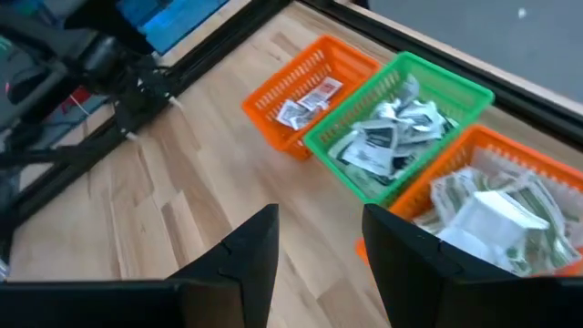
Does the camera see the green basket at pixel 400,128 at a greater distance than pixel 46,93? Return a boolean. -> false
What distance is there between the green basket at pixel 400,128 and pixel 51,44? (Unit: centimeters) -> 54.2
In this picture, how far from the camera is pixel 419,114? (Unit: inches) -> 11.6
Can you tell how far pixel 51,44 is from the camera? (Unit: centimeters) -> 46.0
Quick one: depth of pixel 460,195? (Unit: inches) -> 9.3
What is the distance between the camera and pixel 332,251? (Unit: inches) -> 12.2
